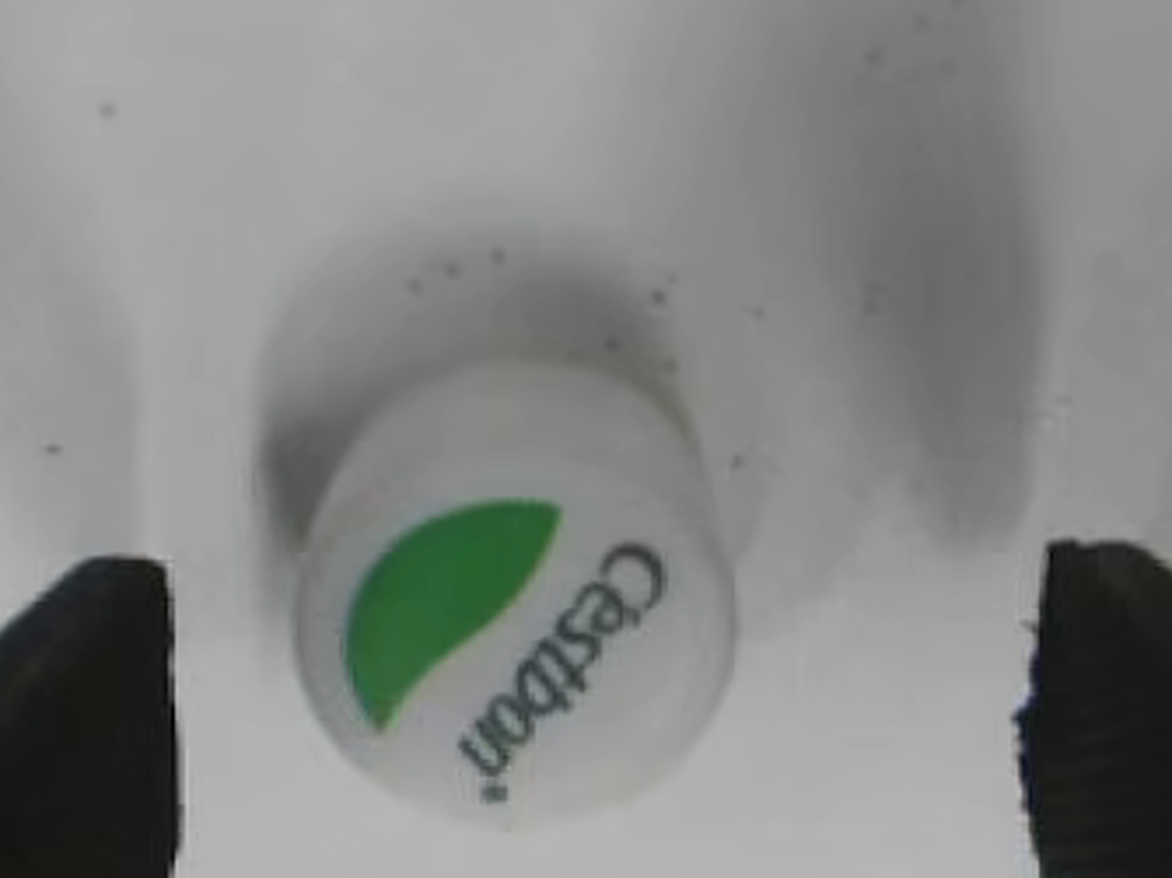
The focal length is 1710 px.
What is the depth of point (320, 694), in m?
0.119
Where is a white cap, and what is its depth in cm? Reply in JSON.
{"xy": [519, 575], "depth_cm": 11.4}
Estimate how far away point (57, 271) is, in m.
0.117
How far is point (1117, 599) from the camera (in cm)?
10.7
